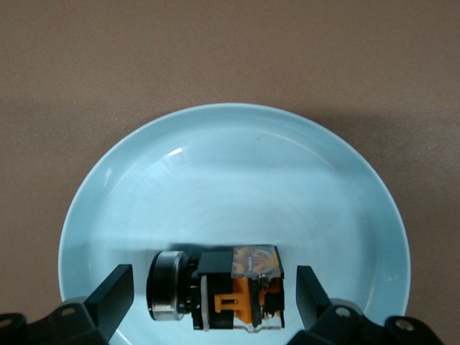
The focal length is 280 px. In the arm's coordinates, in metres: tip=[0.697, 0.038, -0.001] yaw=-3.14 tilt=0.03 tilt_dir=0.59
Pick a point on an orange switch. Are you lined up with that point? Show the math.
Orange switch: pixel (228, 296)
Going straight down, the gripper lands at: (214, 280)
Offset right in the picture ~ 0.010 m
Offset up in the picture ~ 0.011 m (measured parallel to the ground, though from here the point appears below the landing spot)
Picture right, in the arm's axes = (cos(yaw), sin(yaw)) = (cos(-3.14), sin(-3.14)) = (-1.000, -0.002)
Picture up, in the arm's axes = (-sin(yaw), cos(yaw)) = (0.002, -1.000)
Move = offset right * picture right + offset up * picture up = 0.010 * (-1.000, -0.002) + 0.011 * (0.002, -1.000) = (-0.010, -0.011) m
Target = tip + move = (0.697, 0.038) + (-0.010, -0.011) = (0.687, 0.027) m
Distance to move = sqrt((-0.010)**2 + (-0.011)**2) = 0.015 m
Lined up (within 0.02 m)? 0.015 < 0.02, so yes
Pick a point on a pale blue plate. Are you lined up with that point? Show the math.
Pale blue plate: pixel (237, 144)
Going straight down, the gripper lands at: (214, 280)
Offset right in the picture ~ 0.014 m
Offset up in the picture ~ 0.080 m
Picture right, in the arm's axes = (cos(yaw), sin(yaw)) = (cos(-3.14), sin(-3.14)) = (-1.000, -0.002)
Picture up, in the arm's axes = (-sin(yaw), cos(yaw)) = (0.002, -1.000)
Move = offset right * picture right + offset up * picture up = 0.014 * (-1.000, -0.002) + 0.080 * (0.002, -1.000) = (-0.014, -0.080) m
Target = tip + move = (0.697, 0.038) + (-0.014, -0.080) = (0.683, -0.042) m
Distance to move = sqrt((-0.014)**2 + (-0.080)**2) = 0.081 m
Lined up (within 0.02 m)? 0.081 >= 0.02, so no
